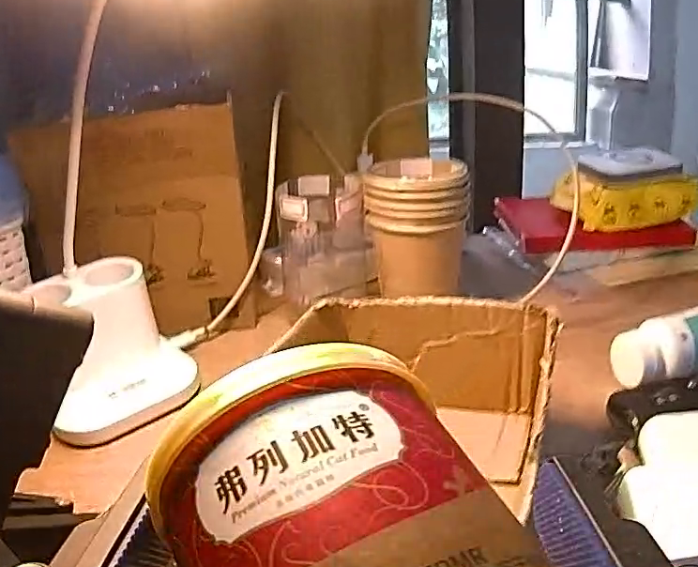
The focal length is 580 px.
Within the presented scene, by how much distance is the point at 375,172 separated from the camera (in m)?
0.406

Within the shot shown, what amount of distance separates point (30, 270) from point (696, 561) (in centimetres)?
43.9

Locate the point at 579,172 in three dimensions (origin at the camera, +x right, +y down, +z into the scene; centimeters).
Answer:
(21.4, -10.5, 50.2)

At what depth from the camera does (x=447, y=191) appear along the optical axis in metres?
0.371

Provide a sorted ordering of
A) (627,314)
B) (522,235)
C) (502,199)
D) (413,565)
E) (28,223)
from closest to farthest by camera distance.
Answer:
(413,565)
(28,223)
(627,314)
(522,235)
(502,199)

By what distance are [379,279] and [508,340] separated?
0.471ft

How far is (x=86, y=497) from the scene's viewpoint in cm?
26.9

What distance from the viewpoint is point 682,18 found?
189.7 centimetres

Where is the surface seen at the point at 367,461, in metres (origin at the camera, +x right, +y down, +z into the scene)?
(0.003, 0.026, 0.082)

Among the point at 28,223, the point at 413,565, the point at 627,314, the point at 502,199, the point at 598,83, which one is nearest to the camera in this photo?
the point at 413,565

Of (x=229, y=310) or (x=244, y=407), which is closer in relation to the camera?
(x=244, y=407)

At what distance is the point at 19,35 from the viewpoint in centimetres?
41.2

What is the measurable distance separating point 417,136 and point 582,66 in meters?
2.039

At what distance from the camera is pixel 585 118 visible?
7.323 ft

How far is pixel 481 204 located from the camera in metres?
0.676

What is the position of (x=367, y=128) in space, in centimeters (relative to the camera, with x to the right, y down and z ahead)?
(1.7, -14.4, 52.4)

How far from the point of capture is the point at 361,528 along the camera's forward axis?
0.074 meters

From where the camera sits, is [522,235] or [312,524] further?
[522,235]

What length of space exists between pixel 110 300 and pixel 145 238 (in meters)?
0.070

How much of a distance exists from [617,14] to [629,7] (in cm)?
6.9

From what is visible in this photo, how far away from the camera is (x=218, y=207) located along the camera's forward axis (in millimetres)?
395

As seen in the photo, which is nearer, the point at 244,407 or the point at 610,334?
the point at 244,407

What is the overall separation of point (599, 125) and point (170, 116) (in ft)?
7.293
